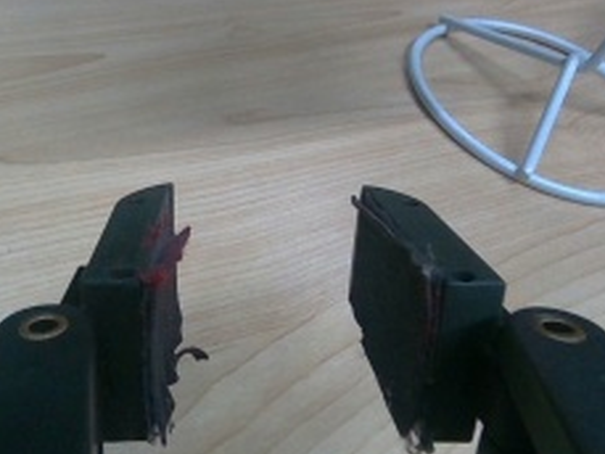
Operator: How far from the camera would you say the spot at <379, 254> is? Measure in cm. Number only.
Robot: 9.8
Operator: need distance the spot at <548, 11> to the spot at <112, 143>
Measure in cm. Number only.
Robot: 30.5
Operator: Compute the depth of the spot at <236, 32> in camera coordinates. Measure in cm. Number only.
Robot: 27.8
Operator: What's the distance from my viewpoint to the spot at <112, 143>? Measure in cm. Number only.
Robot: 20.9
Operator: Is the camera more than 17 centimetres away from the spot at <548, 11>?
Robot: Yes.
Operator: Tell me how far into the scene the spot at <273, 344> sits, measured from the camera. Measure in cm. Number only.
Robot: 17.6
Operator: When you look at this picture and think about how far things are from the camera, which would you say is nearer, the spot at <598, 96> or the spot at <194, 120>?
Robot: spot at <194, 120>
Operator: How far are the spot at <379, 254> and the spot at <194, 120> from each other? Measure in cm. Number only.
Robot: 15.2
